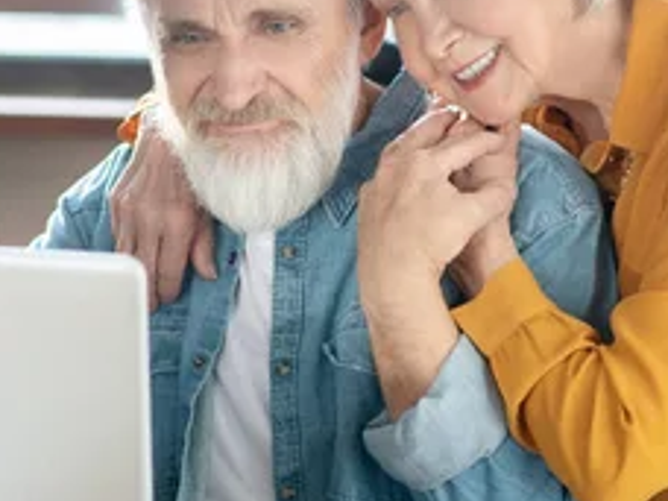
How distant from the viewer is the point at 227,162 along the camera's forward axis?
1.94 metres

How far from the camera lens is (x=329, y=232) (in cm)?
198

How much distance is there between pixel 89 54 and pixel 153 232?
1929 mm

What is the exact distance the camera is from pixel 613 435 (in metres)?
1.70

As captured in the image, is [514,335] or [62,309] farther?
[514,335]

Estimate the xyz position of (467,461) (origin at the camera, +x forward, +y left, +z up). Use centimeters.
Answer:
(173, -10, -16)

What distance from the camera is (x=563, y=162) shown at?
194 cm

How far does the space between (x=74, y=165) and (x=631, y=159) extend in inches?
72.9

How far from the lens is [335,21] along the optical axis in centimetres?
196

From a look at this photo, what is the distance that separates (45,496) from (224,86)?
1.88ft

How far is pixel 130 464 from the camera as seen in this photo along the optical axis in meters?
1.46

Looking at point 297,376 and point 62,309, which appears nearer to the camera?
point 62,309

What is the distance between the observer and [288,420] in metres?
1.88

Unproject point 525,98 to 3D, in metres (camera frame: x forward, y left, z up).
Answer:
(1.90, -0.16, 0.12)

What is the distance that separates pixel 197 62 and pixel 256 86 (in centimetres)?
6

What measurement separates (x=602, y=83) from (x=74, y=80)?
2004mm

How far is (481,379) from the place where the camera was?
1.75 meters

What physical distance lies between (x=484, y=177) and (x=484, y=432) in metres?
0.22

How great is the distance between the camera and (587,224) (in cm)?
190

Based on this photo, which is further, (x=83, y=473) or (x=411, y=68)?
(x=411, y=68)

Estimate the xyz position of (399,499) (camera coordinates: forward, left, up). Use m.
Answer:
(1.84, -0.05, -0.20)
